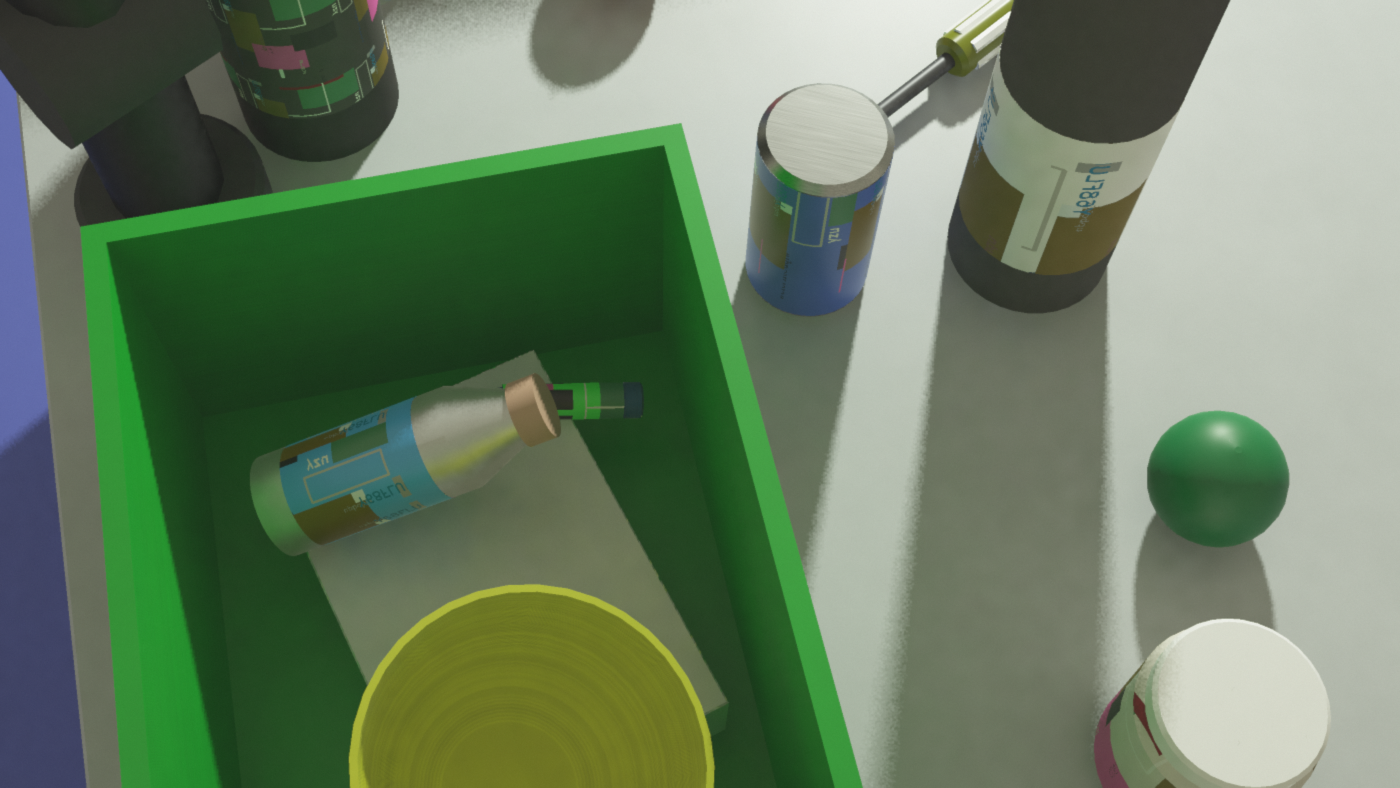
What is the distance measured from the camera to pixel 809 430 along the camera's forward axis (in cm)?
85.6

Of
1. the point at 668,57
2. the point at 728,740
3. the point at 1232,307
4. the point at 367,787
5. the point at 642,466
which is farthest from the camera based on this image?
the point at 668,57

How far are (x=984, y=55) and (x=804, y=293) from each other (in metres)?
0.197

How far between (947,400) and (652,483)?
16.1 centimetres

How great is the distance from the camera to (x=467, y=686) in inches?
26.51

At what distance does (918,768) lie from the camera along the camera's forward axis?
77.8cm

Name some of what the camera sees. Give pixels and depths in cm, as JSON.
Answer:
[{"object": "screwdriver", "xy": [958, 51], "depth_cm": 93.9}, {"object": "bottle", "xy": [397, 461], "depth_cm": 72.0}]

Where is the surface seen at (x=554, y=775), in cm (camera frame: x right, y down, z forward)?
(-5.9, 15.5, 67.7)

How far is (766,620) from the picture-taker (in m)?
0.696

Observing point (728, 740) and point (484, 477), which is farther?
point (728, 740)

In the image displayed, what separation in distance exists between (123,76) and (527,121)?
255mm

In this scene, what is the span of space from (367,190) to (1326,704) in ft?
1.508

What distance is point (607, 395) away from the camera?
0.797 metres

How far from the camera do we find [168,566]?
27.50 inches

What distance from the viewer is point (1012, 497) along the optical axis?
0.842m

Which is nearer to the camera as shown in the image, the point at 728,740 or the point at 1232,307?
the point at 728,740

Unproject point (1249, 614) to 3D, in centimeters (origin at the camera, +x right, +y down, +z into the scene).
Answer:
(27.0, 10.8, 81.7)

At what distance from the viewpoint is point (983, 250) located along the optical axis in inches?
33.98
